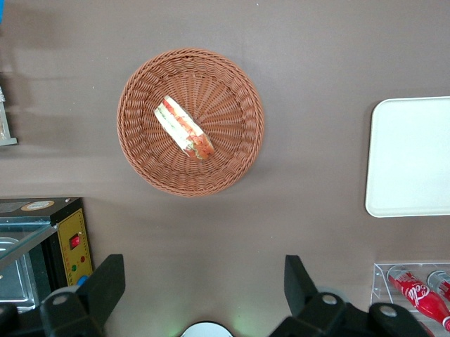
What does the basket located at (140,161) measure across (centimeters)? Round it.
29 centimeters
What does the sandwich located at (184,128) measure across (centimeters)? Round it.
5 centimeters
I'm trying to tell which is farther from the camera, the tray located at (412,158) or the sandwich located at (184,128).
The tray
